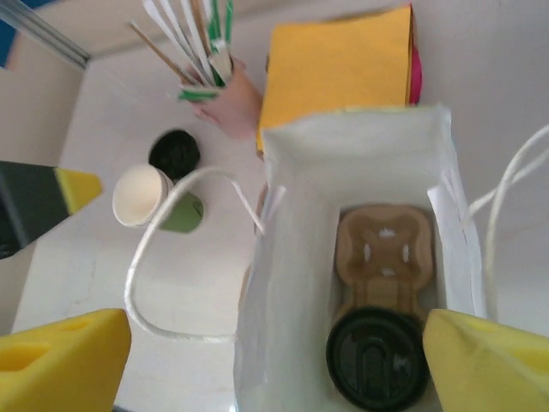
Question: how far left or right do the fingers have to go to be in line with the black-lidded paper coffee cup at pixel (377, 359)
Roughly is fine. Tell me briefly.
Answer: Around 9 centimetres to the right.

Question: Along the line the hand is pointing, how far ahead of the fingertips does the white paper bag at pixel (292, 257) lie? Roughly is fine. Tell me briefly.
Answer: Approx. 17 centimetres.

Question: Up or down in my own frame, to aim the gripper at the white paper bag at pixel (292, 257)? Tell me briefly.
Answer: Move down.

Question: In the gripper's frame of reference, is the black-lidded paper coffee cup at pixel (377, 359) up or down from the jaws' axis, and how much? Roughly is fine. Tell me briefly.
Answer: Estimate: 18 centimetres down.

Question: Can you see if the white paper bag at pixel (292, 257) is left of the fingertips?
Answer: no

